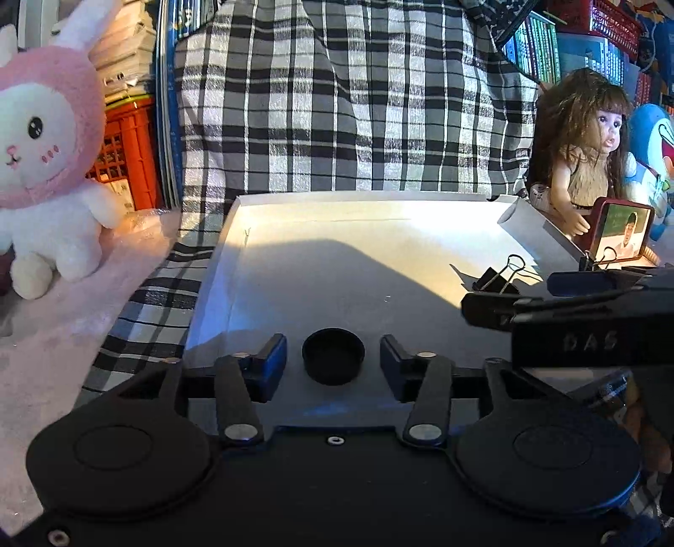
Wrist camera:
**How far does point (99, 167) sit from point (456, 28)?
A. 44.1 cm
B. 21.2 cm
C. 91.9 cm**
A. 44.1 cm

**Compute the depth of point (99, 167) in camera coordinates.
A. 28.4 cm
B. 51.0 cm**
A. 28.4 cm

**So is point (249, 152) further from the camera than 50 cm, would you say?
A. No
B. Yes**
A. No

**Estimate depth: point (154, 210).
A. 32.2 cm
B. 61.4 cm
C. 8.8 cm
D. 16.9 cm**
A. 32.2 cm

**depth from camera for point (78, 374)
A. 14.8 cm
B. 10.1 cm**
A. 14.8 cm

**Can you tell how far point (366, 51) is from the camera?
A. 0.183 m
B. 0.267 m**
B. 0.267 m

